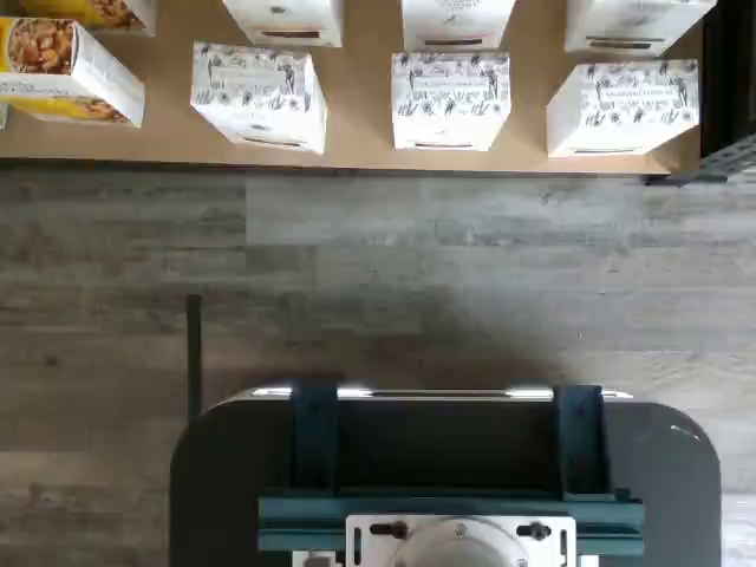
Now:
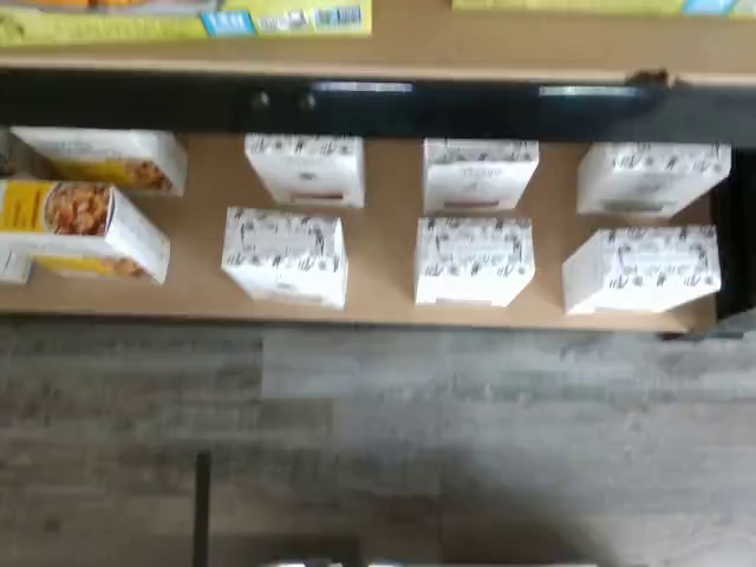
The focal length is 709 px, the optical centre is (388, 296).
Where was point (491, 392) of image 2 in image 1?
[473, 238]
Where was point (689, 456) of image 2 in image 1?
[664, 297]
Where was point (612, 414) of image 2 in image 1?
[591, 257]
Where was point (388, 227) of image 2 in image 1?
[367, 66]
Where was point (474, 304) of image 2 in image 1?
[454, 147]
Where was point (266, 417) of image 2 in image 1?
[252, 262]
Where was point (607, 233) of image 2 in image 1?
[587, 67]
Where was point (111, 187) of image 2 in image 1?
[74, 22]
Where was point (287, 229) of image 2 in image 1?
[256, 65]
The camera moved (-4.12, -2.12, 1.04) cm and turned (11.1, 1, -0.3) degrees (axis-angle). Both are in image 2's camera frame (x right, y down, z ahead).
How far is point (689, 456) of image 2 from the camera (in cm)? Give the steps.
In image 1: (664, 297)
Lens distortion: small
With the camera's turn undone = (664, 297) rotated by (-11.1, -1, 0.3) degrees = (655, 437)
Shift in x = 655 - 689 = -34 px
Pixels from centre = 655 - 388 = 267 px
Depth = (focal length * move right - pixels from centre * move ahead) / shift = (709 * (-4.12) - 267 * 1.04) / (-34) = (-2921.08 - 277.68) / (-34) = -3198.76 / (-34) = 94.1 cm
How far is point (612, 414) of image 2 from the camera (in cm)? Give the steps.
In image 1: (591, 257)
Lens distortion: small
With the camera's turn undone = (591, 257) rotated by (-11.1, -1, 0.3) degrees = (579, 396)
Shift in x = 579 - 612 = -33 px
Pixels from centre = 579 - 388 = 191 px
Depth = (focal length * move right - pixels from centre * move ahead) / shift = (709 * (-4.12) - 191 * 1.04) / (-33) = (-2921.08 - 198.64) / (-33) = -3119.72 / (-33) = 94.5 cm
